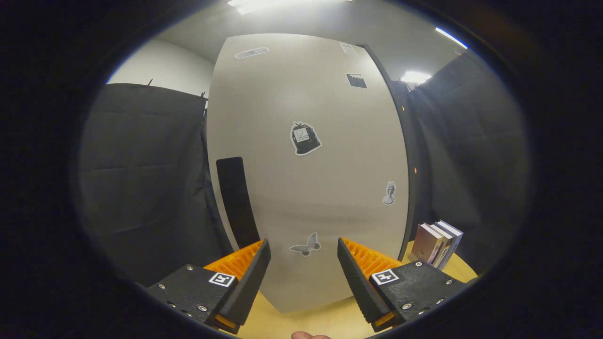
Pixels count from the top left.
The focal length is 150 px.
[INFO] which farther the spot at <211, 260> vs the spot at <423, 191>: spot at <423, 191>
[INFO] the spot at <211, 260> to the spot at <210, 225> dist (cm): 28.7
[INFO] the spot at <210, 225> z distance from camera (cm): 83.1
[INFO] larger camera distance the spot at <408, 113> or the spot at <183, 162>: spot at <408, 113>
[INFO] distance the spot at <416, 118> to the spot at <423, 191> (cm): 65.3
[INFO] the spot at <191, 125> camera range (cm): 86.6
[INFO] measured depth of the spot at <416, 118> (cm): 90.7
